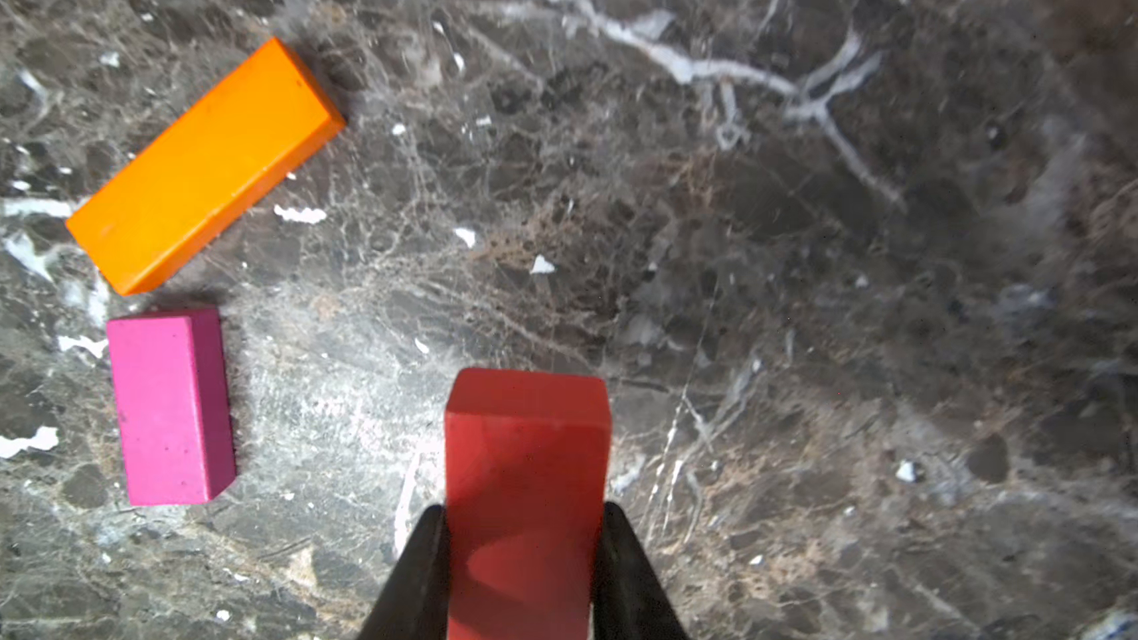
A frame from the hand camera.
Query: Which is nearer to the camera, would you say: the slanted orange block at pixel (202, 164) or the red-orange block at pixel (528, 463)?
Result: the red-orange block
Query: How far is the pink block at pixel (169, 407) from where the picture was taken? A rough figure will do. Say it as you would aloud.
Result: fifteen centimetres
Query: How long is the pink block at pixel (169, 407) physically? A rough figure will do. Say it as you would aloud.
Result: six centimetres
